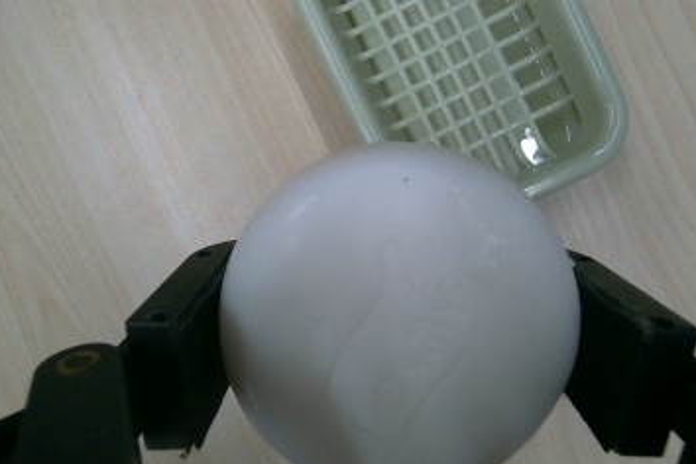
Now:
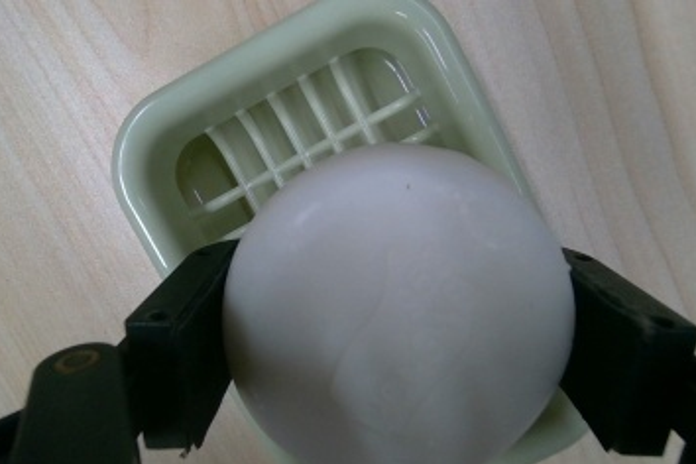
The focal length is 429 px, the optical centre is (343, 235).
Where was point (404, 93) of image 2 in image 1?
out of view
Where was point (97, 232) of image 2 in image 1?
[243, 51]
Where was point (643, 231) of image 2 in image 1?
[657, 50]
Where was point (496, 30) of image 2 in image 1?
out of view
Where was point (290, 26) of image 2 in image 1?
out of view
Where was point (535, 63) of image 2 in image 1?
out of view
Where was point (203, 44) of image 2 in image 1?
out of view
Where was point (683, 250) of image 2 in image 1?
[689, 65]
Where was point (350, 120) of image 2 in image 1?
out of view
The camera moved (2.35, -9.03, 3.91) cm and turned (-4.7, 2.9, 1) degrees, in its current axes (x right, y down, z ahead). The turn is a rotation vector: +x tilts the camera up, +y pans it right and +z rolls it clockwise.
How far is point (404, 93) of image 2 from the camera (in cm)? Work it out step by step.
Same point in image 1: out of view, so can't triangulate
Depth by eye ≈ 11.5 cm
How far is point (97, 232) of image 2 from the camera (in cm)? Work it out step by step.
Same point in image 1: (243, 51)
Lens distortion: small
Corrected for the turn = (243, 51) rotated by (4.7, -2.9, -1) degrees = (212, 7)
Parallax in y = 7 − 232 = -225 px
Pixels from centre = 7 − 235 = -228 px
Depth = (focal length × move down − pixels from centre × move ahead) / parallax = (429 × (-9.03) − (-228) × 3.91) / (-225) = (-3873.87 − (-891.48)) / (-225) = -2982.39 / (-225) = 13.3 cm
